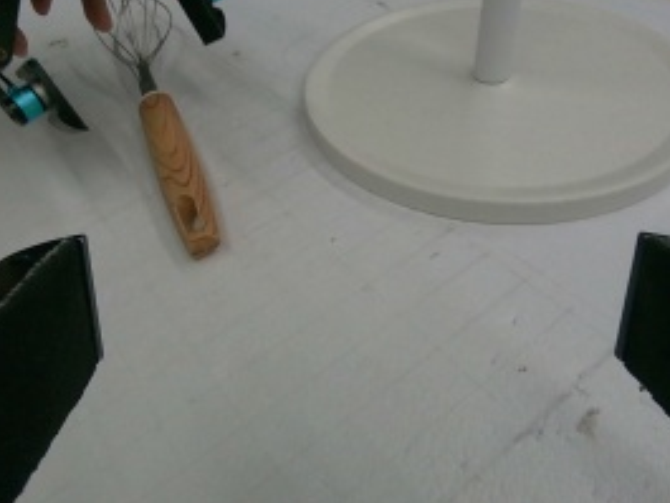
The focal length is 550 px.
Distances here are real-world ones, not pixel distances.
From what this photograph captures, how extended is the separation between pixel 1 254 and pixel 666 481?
0.276 metres

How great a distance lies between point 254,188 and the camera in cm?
27.0

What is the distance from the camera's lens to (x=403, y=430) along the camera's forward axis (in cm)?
18.1

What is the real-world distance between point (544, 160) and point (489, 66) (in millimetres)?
72

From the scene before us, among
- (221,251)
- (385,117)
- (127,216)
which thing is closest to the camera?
(221,251)

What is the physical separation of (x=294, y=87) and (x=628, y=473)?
0.259 metres

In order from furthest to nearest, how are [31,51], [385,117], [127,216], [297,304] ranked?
[31,51]
[385,117]
[127,216]
[297,304]

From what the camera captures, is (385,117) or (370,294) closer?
(370,294)

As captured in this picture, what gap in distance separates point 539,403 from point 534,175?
104mm

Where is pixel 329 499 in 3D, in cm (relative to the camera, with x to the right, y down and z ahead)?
(-0.2, 7.4, 16.8)

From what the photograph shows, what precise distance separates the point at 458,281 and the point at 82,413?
0.149 meters

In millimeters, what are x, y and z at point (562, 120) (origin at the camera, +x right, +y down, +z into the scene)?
(109, -64, 270)

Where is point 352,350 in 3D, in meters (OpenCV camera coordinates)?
(0.006, 0.036, 0.203)

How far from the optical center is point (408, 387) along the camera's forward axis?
0.626 ft

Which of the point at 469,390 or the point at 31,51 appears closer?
the point at 469,390

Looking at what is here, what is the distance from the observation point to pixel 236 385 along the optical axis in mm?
196

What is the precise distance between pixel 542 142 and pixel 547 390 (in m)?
0.123

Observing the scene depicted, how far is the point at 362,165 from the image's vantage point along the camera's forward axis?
0.850 feet

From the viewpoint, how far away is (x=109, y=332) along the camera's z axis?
21.6cm

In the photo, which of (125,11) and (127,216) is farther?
(125,11)

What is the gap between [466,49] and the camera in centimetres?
32.6

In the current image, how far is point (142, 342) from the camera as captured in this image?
212 millimetres

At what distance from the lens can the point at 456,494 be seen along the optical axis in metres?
0.166
